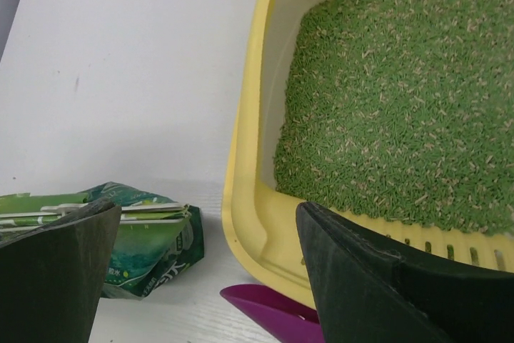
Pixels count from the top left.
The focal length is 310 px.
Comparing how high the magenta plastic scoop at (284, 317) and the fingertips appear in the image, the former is lower.
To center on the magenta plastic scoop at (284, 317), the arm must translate right.
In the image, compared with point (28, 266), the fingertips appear higher.
